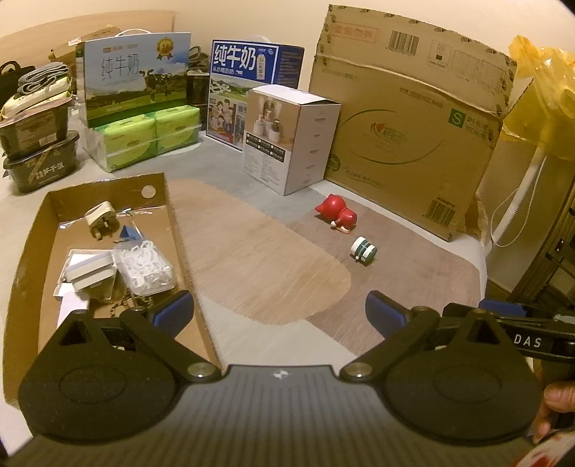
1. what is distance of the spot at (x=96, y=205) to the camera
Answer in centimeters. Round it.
approx. 37 cm
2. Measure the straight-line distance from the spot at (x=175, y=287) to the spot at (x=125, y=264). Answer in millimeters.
approx. 68 mm
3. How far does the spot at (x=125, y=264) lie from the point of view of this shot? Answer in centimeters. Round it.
approx. 28 cm
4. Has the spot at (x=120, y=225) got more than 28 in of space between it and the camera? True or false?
false
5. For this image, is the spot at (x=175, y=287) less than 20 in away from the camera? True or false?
true
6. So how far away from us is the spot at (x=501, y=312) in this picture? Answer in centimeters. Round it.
approx. 18 cm
